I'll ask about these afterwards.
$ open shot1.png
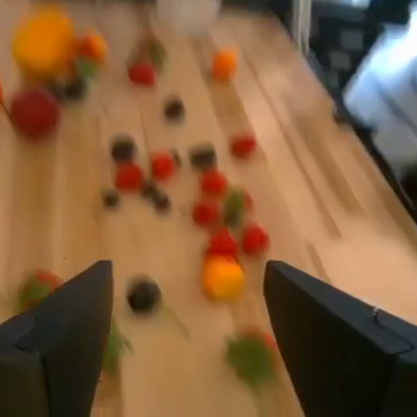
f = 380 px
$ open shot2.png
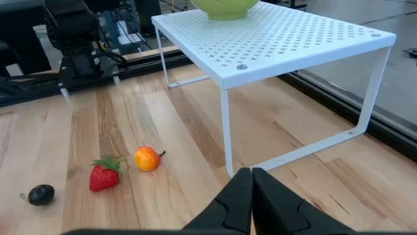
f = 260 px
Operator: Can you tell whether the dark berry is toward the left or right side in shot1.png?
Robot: left
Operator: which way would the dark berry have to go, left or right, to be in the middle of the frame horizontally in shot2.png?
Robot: right
